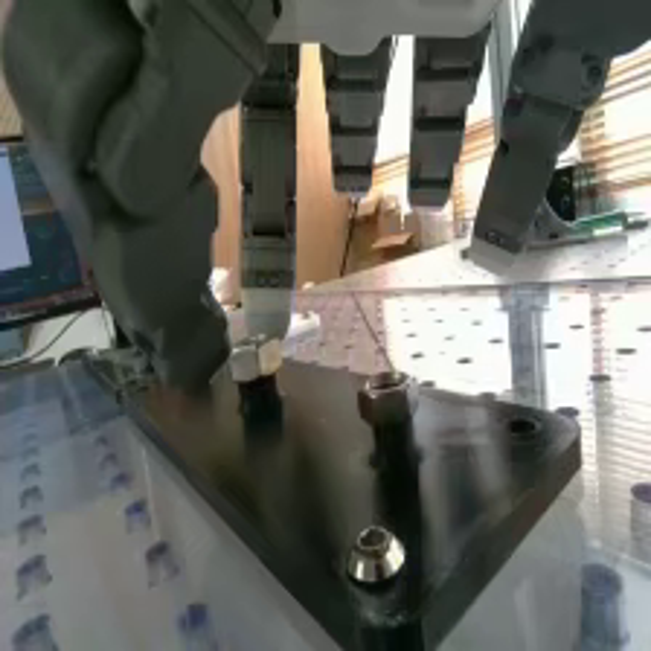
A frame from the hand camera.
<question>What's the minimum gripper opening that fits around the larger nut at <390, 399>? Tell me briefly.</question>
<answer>About 1.3 centimetres.</answer>
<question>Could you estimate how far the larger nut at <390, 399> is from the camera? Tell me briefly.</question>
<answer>About 8.8 centimetres from the camera.</answer>
